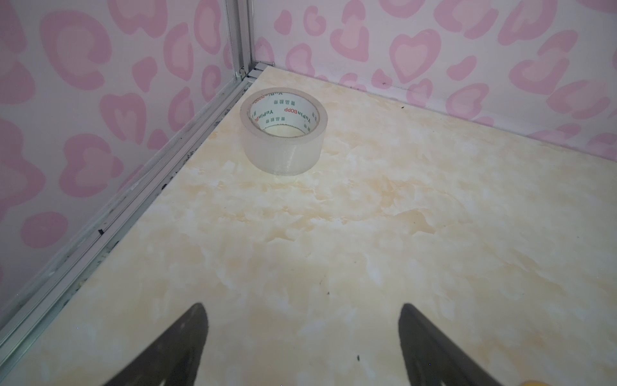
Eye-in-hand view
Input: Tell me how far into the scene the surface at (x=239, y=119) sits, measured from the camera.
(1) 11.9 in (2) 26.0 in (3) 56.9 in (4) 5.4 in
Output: 1
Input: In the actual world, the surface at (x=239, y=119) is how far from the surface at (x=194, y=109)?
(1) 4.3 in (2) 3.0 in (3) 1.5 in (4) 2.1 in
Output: 1
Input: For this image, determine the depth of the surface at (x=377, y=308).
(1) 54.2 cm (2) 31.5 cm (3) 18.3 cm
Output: 3
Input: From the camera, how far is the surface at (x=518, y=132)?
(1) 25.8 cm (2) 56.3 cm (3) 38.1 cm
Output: 3
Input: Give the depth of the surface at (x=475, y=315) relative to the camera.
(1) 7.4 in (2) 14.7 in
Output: 1
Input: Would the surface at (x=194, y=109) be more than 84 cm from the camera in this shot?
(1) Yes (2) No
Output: 2
